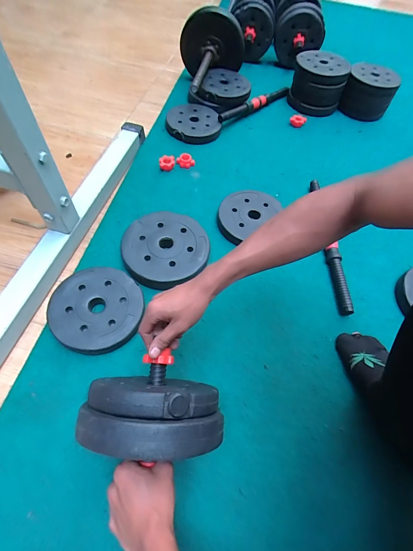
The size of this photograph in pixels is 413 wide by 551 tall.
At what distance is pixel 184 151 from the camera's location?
0.81 metres

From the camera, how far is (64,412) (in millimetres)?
473

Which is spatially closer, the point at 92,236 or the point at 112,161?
the point at 92,236

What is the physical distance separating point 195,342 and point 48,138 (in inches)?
28.17

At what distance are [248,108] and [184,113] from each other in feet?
0.74

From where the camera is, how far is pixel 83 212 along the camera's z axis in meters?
0.64

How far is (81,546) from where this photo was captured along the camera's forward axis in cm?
38.9

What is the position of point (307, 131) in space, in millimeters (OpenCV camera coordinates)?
(342, -485, 960)

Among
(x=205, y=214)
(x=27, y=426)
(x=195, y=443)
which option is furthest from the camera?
(x=205, y=214)

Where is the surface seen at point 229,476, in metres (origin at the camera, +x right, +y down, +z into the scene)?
(0.036, 0.315, 0.445)

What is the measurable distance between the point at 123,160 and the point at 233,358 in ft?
1.95

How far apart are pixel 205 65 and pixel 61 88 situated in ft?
1.58

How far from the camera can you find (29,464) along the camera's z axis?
0.43m

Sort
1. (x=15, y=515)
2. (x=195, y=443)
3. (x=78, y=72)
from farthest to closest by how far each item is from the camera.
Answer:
(x=78, y=72)
(x=15, y=515)
(x=195, y=443)

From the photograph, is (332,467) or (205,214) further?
(205,214)

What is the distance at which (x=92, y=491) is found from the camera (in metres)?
0.43

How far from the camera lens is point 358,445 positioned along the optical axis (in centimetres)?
48.1

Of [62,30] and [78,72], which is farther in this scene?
[62,30]

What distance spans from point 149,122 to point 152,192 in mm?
337

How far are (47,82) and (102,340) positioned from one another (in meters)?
0.92

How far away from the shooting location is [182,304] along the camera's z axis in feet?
1.28

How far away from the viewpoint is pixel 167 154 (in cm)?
78.5

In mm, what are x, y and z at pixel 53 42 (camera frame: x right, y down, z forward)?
(-564, -860, 1049)
